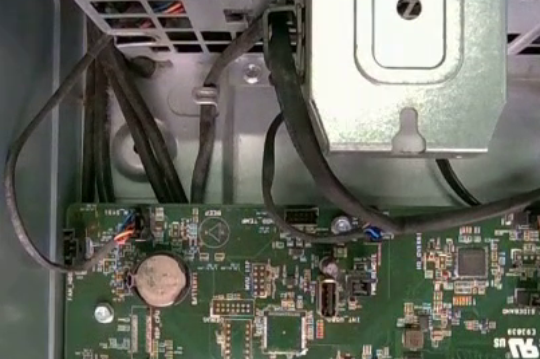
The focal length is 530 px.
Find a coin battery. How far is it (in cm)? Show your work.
Position in the image: (162, 279)
Opposite edges: (133, 279), (189, 279)
Apparent size = 189 - 133 = 56 px
True size: about 2.2 cm
Distance from the camera = focal length * true size / apparent size = 530 * 2.2 / 56 = 20.8 cm
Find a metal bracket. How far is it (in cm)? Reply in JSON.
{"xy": [408, 28], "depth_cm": 12.9}
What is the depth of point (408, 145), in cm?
13.0
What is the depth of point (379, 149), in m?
0.130
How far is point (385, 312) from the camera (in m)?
0.210
